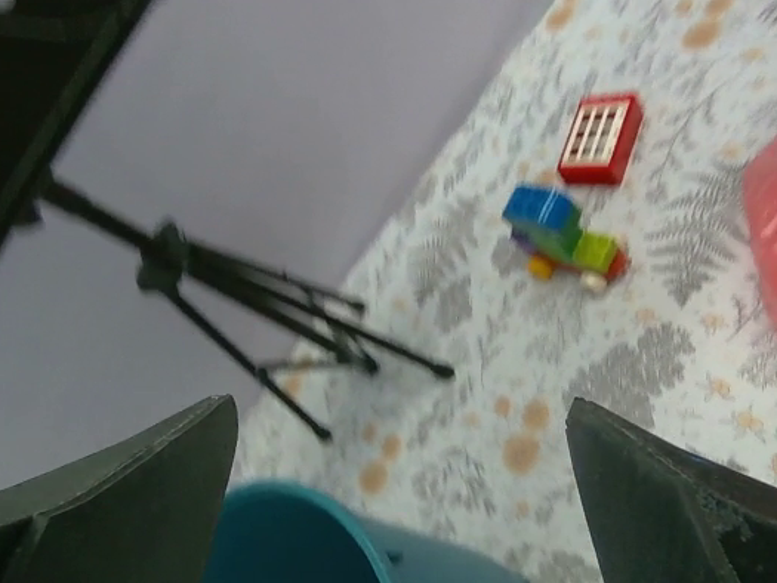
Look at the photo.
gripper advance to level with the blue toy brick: 0.339 m
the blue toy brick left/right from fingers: right by 0.110 m
